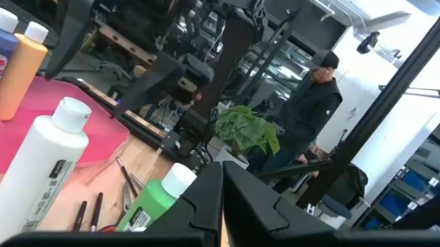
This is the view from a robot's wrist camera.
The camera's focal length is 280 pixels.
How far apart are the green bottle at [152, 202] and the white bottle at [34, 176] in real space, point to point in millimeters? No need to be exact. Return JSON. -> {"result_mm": 103}
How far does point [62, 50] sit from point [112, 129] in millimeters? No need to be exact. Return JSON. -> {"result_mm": 345}
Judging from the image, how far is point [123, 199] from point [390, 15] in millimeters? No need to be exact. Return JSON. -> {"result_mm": 4617}
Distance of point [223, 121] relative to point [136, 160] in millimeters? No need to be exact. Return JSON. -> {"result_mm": 295}
